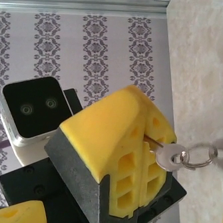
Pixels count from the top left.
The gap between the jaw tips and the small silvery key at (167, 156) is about 29 millimetres.
